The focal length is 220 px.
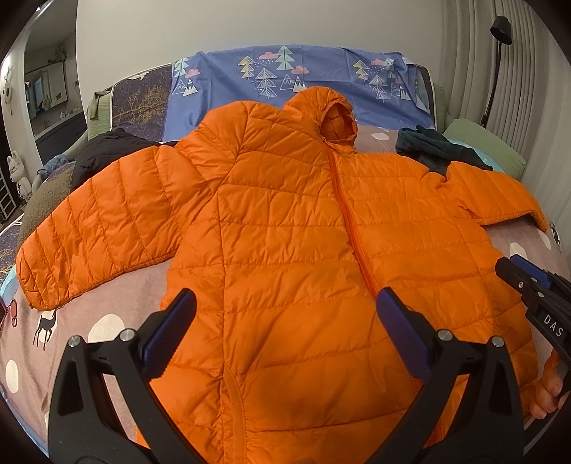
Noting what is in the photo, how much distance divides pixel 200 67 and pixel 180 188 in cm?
104.1

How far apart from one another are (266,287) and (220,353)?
7.1 centimetres

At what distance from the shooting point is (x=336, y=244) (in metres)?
0.244

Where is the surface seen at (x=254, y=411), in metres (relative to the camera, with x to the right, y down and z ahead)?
(-0.021, 0.127, 0.111)

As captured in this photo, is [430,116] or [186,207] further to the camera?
[430,116]

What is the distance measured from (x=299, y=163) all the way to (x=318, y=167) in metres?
0.035

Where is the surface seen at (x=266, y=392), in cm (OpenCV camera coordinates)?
(-1.3, 11.5, 12.2)

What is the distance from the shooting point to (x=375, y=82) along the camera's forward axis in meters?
0.907

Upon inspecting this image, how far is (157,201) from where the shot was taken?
246 millimetres

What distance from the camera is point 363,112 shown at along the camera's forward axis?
0.958 metres

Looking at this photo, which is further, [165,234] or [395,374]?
[165,234]

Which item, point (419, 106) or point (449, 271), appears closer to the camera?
point (449, 271)

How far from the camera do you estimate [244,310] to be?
0.177 meters

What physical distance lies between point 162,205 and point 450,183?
1.501 ft

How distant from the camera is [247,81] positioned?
0.907 meters

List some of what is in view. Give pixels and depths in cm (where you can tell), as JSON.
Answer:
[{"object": "brown polka-dot cover", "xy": [71, 321]}, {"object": "black garment", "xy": [103, 149], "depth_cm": 27.5}, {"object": "orange hooded puffer jacket", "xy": [286, 228], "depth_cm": 26.0}, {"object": "blue tree-print sheet", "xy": [303, 71], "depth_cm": 89.9}]

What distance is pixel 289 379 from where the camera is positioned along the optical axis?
0.127m

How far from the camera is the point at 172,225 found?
0.253 metres
